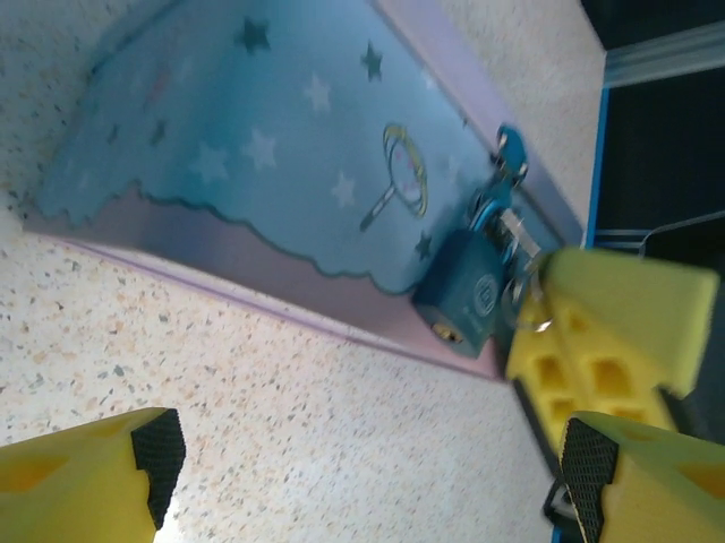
Question: Point (607, 33) and point (658, 272): which of them is farther from the lens?
Answer: point (607, 33)

Question: Estimate the camera's range to point (527, 37). Give it in millimeters. A rough figure will do. Just the number.
Answer: 438

Question: Going by depth from the camera, is point (573, 444) the nearer one relative to point (295, 450)?
Answer: Yes.

Question: Does point (76, 296) or point (275, 484) sit farther from the camera?
Answer: point (275, 484)

